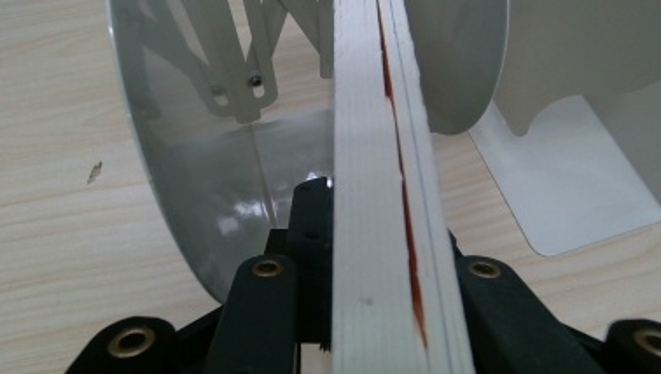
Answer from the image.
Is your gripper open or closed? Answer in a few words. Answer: Closed around an object
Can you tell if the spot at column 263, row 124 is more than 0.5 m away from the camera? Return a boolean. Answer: False
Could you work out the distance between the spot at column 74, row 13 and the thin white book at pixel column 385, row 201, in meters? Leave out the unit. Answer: 0.336
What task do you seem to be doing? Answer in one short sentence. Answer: I seem to be moving a book to or from the grey metal bookends.
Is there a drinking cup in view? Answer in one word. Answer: No
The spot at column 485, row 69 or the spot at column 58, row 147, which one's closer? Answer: spot at column 485, row 69
